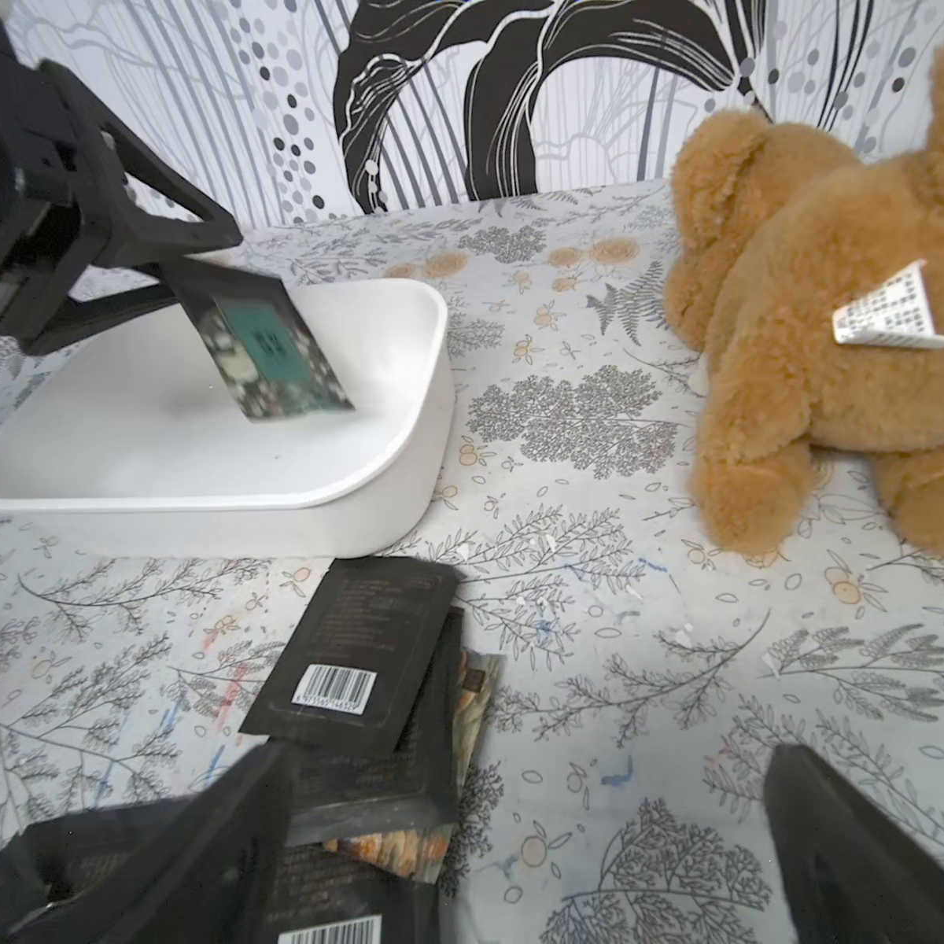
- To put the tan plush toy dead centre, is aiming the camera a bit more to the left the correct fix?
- No.
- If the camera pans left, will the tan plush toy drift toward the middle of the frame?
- No.
